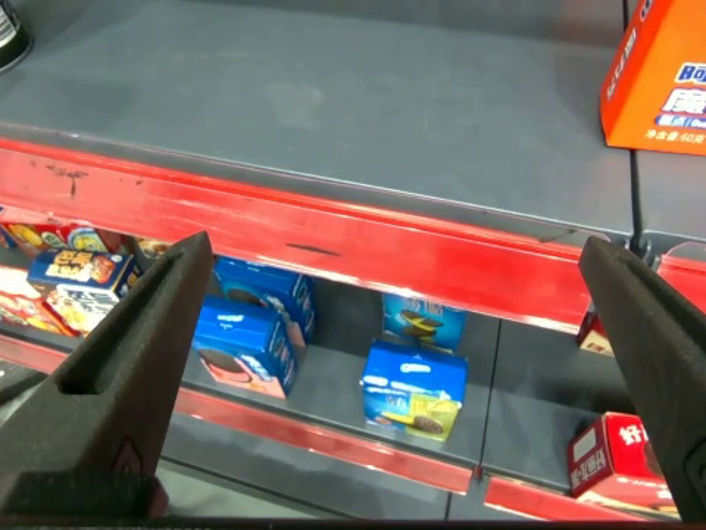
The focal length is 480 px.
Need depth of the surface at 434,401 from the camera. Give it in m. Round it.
0.50

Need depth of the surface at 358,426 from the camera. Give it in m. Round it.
0.61

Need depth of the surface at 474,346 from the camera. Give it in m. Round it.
0.65

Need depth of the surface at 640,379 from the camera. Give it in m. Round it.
0.09

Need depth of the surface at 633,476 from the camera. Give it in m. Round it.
0.44

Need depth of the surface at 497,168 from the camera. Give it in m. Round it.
0.22

